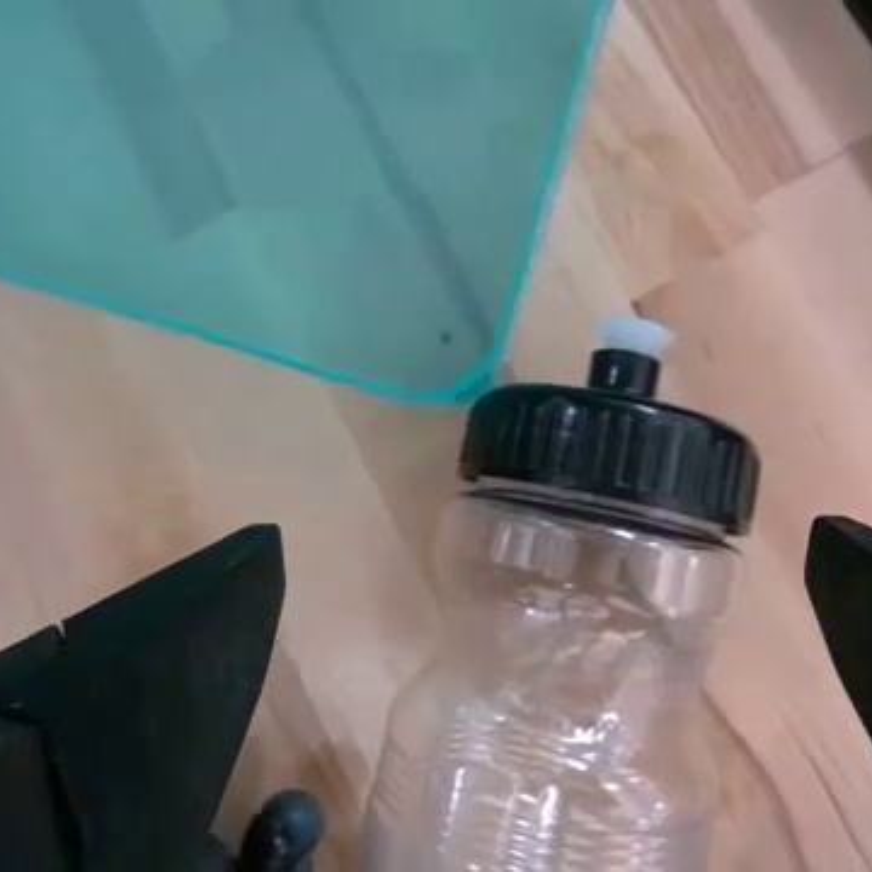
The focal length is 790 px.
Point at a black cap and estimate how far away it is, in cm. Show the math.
Position in the image: (587, 439)
Opposite edges: (478, 401), (756, 458)
Apparent size = √((756 − 478)² + (458 − 401)²) = 284 px
Physical size ≈ 5.9 cm
Distance from the camera = focal length × physical size / apparent size = 790 × 5.9 / 284 = 16.4 cm
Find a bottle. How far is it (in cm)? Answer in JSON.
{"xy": [546, 773], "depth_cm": 15.1}
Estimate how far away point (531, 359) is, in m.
0.224
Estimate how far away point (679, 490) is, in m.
0.152
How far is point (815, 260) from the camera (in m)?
0.219
